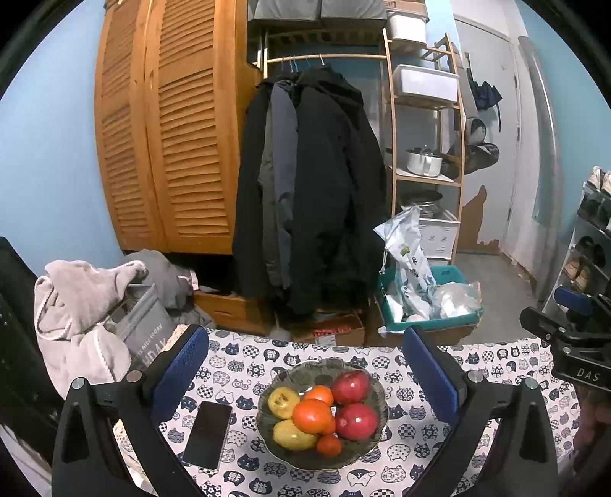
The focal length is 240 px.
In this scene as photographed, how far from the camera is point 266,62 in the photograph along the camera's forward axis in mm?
675

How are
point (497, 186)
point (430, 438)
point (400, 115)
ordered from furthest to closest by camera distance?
point (497, 186) → point (400, 115) → point (430, 438)

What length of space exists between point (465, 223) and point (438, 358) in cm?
193.0

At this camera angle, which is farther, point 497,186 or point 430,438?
point 497,186

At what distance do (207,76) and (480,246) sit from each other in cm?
214.0

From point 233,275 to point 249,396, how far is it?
0.669 m

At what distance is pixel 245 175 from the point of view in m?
0.648

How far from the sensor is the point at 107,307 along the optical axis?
48.1 cm

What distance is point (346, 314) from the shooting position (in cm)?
95.3

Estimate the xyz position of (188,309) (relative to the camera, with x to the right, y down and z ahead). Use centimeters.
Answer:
(-50.0, 22.2, 91.8)

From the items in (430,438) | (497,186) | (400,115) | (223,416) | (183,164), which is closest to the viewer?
(430,438)

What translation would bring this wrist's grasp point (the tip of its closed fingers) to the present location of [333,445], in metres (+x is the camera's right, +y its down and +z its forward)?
(0.052, 0.285, 0.172)

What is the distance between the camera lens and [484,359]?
42.1cm

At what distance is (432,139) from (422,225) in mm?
503

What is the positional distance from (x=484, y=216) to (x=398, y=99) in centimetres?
134.4

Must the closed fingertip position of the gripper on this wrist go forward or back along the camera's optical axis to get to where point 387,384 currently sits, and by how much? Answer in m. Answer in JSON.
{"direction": "forward", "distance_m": 0.282}

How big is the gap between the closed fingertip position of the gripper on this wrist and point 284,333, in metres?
0.957

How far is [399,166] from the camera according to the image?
0.923m

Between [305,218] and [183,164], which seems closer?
[305,218]

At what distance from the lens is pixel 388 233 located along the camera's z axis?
614 millimetres

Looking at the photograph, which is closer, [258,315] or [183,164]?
[183,164]

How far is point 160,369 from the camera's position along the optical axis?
0.070 m

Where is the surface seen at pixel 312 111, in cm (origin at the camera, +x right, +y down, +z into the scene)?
(2.3, -40.0, 55.2)

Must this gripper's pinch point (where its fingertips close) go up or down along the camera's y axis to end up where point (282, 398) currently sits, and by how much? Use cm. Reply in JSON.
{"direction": "down", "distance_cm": 21.3}

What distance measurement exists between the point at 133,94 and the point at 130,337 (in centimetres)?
86.7

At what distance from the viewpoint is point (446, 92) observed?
541 mm

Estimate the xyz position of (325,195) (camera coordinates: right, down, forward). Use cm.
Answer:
(5.8, -16.6, 60.7)
